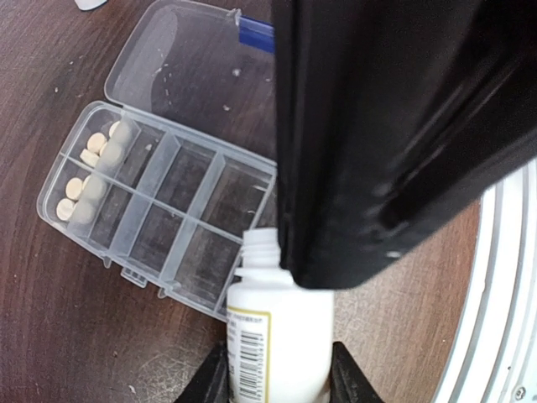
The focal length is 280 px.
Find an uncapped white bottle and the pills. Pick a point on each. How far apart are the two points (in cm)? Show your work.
Uncapped white bottle: pixel (273, 337), depth ≈ 6.7 cm
Pills: pixel (75, 188), depth ≈ 11.8 cm
Offset across the image ≈ 11.0 cm
Depth offset = 11.8 - 6.7 = 5.1 cm
Distance = √(offset across the image² + depth offset²) = √(11.0² + 5.1²) = 12.1 cm
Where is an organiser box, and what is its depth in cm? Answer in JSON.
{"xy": [169, 211], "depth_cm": 12.4}
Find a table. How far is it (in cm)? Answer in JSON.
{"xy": [50, 337], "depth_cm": 10.8}
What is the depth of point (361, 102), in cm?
2.7
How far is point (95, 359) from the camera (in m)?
0.11
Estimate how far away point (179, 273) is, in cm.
11.9
